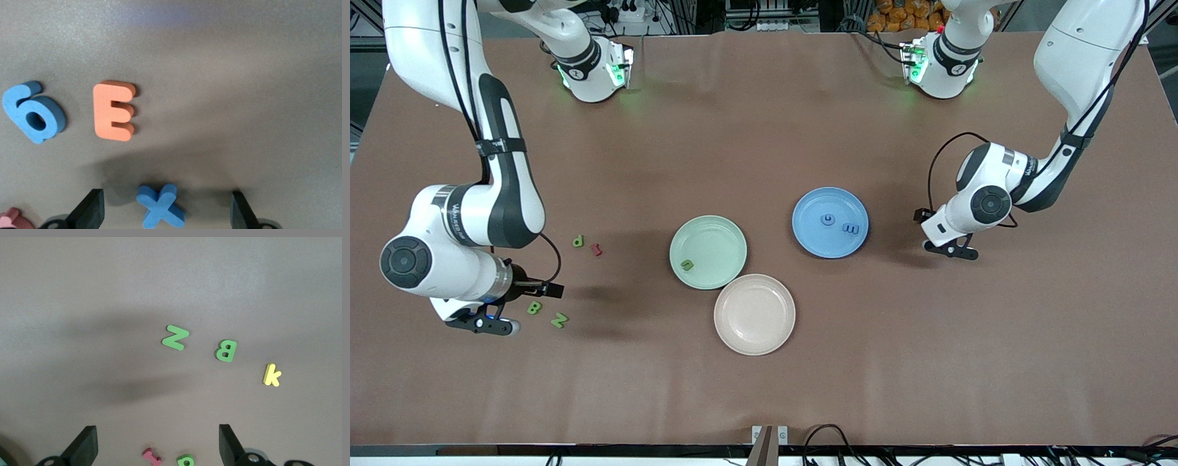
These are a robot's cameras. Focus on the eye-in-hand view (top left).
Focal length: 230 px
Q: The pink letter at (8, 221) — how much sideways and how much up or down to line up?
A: 113 mm to the left, 12 mm down
